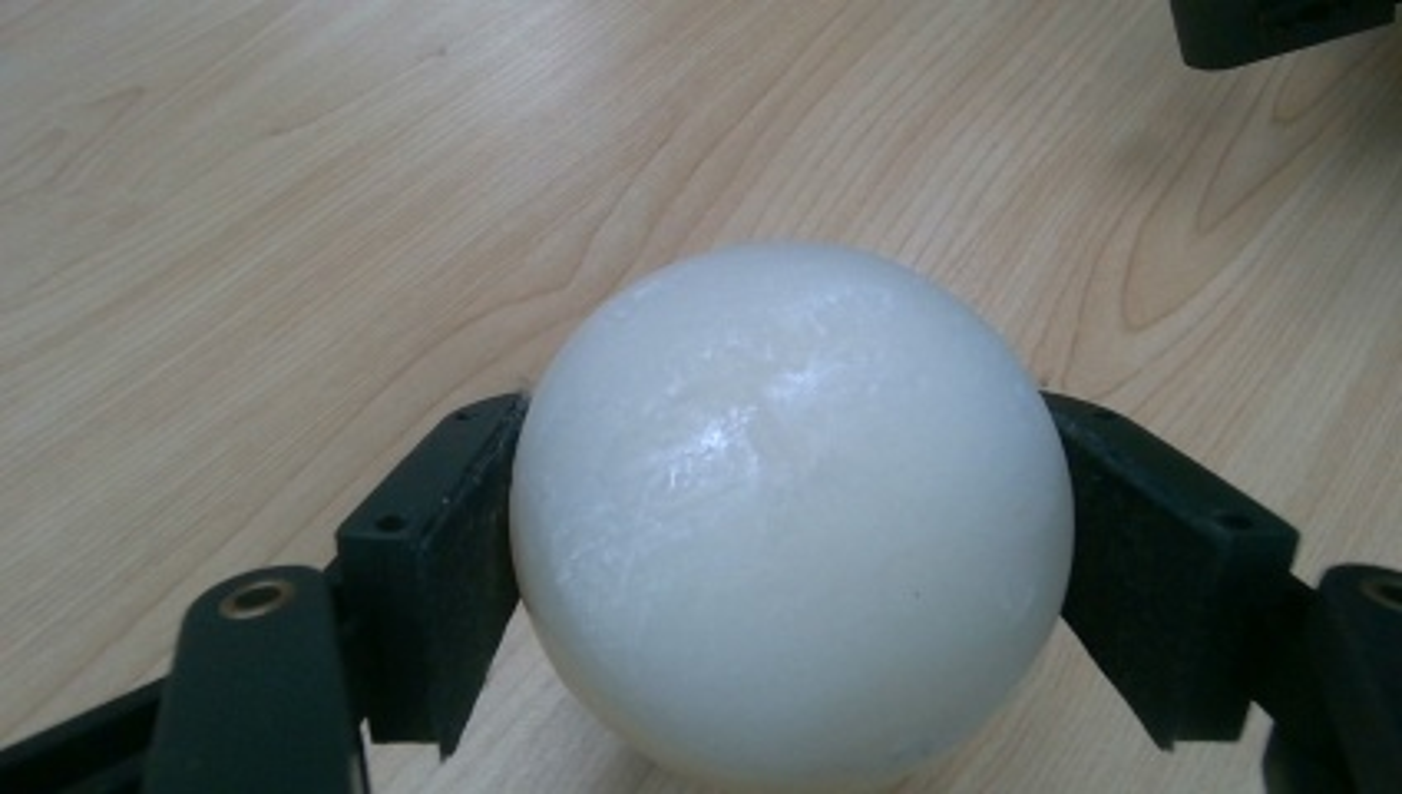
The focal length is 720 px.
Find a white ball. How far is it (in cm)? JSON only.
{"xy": [791, 491], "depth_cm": 6.8}
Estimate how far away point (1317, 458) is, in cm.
15.8
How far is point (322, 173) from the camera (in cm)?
20.7
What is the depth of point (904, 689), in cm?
6.6
